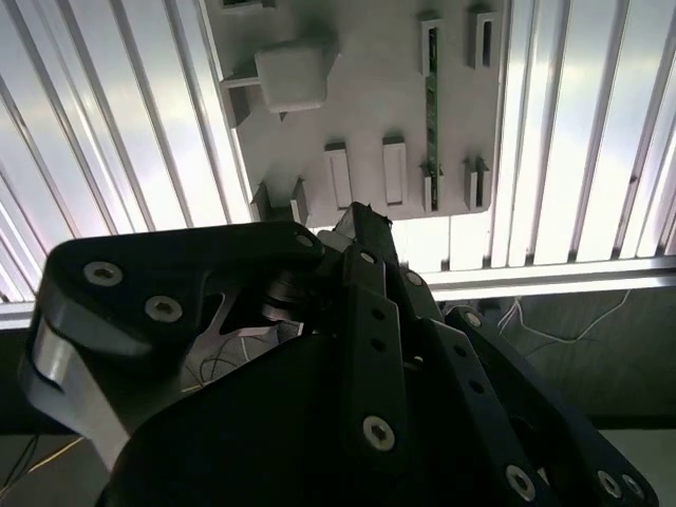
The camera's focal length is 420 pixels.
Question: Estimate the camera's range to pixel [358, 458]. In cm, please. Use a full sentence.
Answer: The distance from the camera to pixel [358, 458] is 6.1 cm.

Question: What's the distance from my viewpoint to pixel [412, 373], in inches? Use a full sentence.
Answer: The range from the camera to pixel [412, 373] is 3.7 in.

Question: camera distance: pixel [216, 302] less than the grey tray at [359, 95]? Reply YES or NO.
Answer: YES.

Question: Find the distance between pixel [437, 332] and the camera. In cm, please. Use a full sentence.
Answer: Pixel [437, 332] lies at roughly 10.1 cm from the camera.

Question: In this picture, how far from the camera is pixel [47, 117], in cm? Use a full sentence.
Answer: The camera is separated from pixel [47, 117] by 34.9 cm.

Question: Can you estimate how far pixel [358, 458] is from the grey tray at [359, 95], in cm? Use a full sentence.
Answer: From the grey tray at [359, 95] to pixel [358, 458] it is 30.1 cm.

